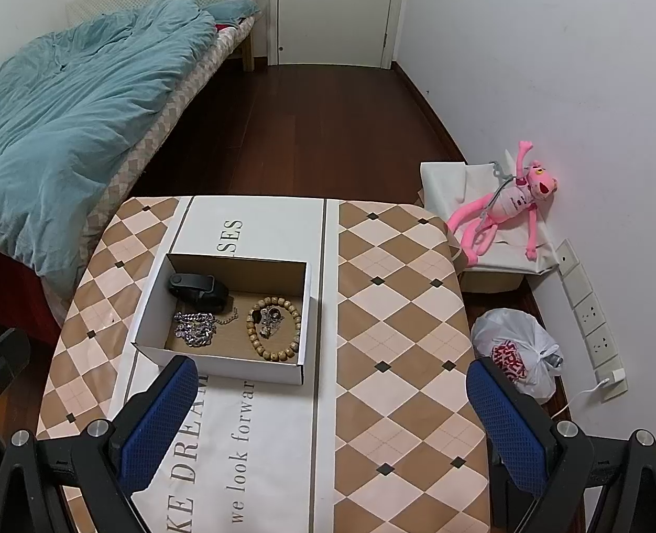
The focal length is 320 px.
Report the depth value at the spot at (278, 218). Answer in cm.
Roughly 49.6cm.
Compute the depth of the spot at (345, 226) in camera coordinates. Answer in cm.
Looks like 49.1cm.
distance from the spot at (574, 268) to the spot at (278, 218), in cm?
Around 76.2cm.
The spot at (225, 11) — depth, in cm?
I'd say 132.6cm.
ok so the spot at (573, 225) and the spot at (441, 12), which one is further away from the camera in this shot
The spot at (441, 12) sits farther back.
How much distance lies between the spot at (345, 226) and the spot at (441, 12), point to point, in cm?
Roughly 154.4cm.
what is distance between the spot at (573, 225) and the spot at (225, 11)
Answer in cm.
About 192.2cm, straight-line.
The spot at (574, 268) or the spot at (436, 528): which one is farther away from the camera?
The spot at (574, 268) is further away.
